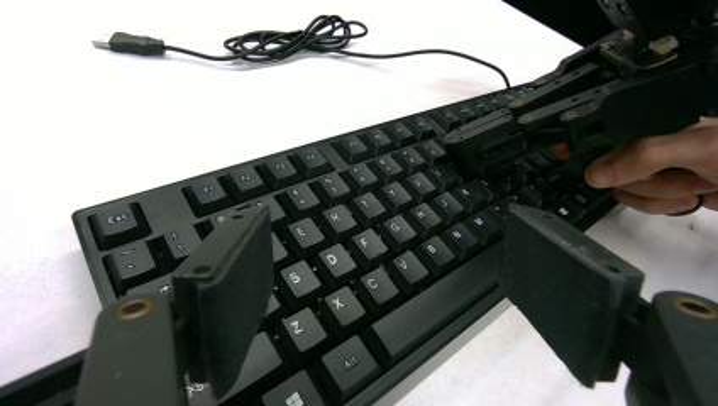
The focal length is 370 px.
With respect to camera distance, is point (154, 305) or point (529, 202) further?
point (529, 202)

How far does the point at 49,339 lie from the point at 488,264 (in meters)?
0.188

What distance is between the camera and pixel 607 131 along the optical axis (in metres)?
0.177

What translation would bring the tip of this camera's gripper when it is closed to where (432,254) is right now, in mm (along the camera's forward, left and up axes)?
(64, -26, -17)

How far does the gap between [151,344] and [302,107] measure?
0.229 m

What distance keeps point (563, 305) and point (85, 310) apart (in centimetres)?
16.8

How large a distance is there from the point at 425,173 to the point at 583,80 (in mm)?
99

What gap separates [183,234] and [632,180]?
0.723ft

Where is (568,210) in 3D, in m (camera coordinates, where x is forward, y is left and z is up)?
(0.226, -0.129, -0.005)

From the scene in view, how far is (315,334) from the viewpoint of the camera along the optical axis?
141 millimetres

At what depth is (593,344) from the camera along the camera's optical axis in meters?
0.069

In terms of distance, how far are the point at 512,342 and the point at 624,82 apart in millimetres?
136

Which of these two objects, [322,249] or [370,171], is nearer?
[322,249]

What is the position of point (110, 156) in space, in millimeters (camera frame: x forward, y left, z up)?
(198, 135, 25)

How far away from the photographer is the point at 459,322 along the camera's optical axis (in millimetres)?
164

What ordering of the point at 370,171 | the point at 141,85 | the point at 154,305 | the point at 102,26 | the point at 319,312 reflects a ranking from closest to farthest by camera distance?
the point at 154,305
the point at 319,312
the point at 370,171
the point at 141,85
the point at 102,26

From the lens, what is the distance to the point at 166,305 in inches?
2.65

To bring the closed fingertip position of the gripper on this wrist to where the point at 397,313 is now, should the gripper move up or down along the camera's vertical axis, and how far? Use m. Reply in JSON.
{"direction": "down", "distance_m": 0.039}

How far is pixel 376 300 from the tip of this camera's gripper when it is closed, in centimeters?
5.3

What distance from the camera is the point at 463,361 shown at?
167 millimetres

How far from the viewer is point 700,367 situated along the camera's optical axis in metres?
0.050

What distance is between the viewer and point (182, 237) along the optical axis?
6.00 inches

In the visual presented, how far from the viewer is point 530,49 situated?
448mm

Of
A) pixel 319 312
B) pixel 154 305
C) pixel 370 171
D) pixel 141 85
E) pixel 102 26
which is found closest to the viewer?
pixel 154 305

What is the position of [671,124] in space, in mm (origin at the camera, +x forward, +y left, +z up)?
(174, -150, 38)

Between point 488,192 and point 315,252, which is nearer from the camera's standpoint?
point 315,252

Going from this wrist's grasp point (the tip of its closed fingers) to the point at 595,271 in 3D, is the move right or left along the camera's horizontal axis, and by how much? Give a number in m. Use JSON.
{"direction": "right", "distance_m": 0.035}
